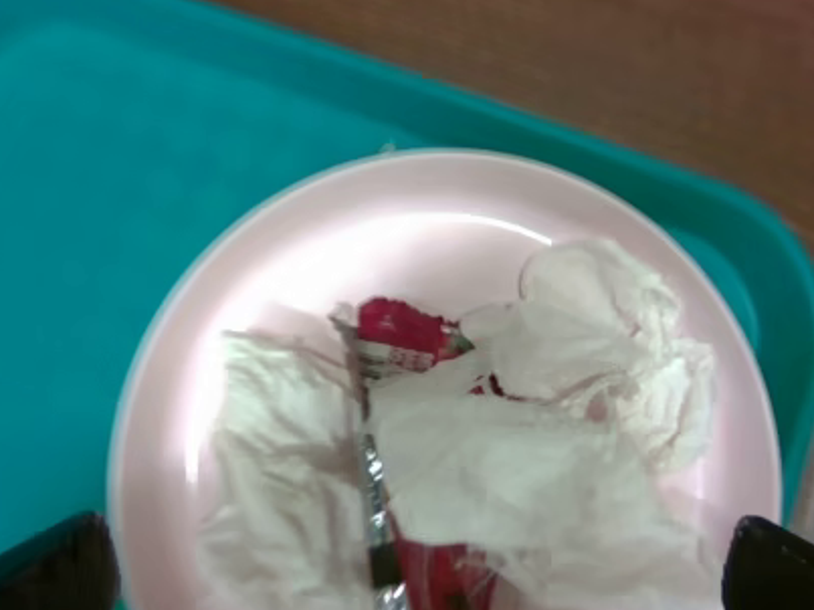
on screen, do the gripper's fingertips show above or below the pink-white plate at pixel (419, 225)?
Below.
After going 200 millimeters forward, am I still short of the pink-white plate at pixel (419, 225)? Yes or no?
No.
